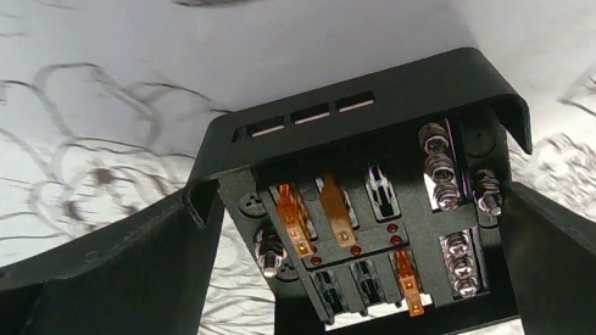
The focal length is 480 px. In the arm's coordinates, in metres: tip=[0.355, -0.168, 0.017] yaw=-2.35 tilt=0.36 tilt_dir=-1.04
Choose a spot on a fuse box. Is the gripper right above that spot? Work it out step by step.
Fuse box: at (378, 240)
Spot straight below the gripper: (346, 189)
Gap right in the picture ≈ 0.008 m
Gap up in the picture ≈ -0.007 m
Picture right, in the arm's axes = (cos(yaw), sin(yaw)) = (cos(-2.35), sin(-2.35)) = (-0.703, -0.711)
Picture up, in the arm's axes = (-sin(yaw), cos(yaw)) = (0.711, -0.703)
Move = gap right × picture right + gap up × picture up = 0.008 × (-0.703, -0.711) + (-0.007) × (0.711, -0.703) = (-0.011, -0.001) m
Target = tip + move = (0.355, -0.168) + (-0.011, -0.001) = (0.344, -0.169) m
Distance to move = √((-0.011)² + (-0.001)²) = 0.011 m
Lined up (within 0.02 m)? 0.011 < 0.02, so yes
